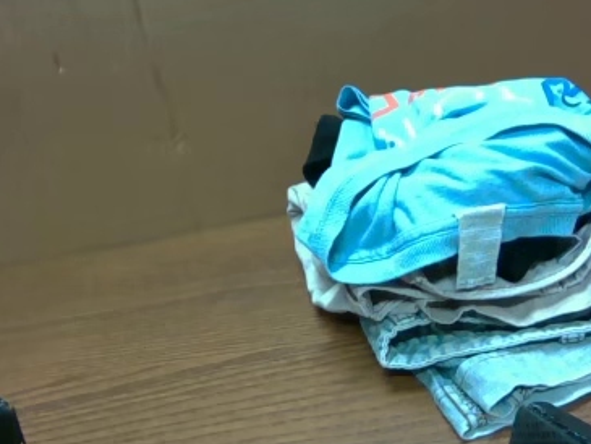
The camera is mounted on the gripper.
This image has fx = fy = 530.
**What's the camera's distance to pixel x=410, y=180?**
0.324 m.

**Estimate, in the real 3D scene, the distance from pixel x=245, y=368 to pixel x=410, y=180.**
0.186 m.

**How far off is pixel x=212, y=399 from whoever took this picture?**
0.367 m.

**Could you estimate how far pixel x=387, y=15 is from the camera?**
0.541 m.

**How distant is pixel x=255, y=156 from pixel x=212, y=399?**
0.310 m.

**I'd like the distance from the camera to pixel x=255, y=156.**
0.603 m.

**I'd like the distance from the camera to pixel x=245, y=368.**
0.393 m.

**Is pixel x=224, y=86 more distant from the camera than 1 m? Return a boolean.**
False

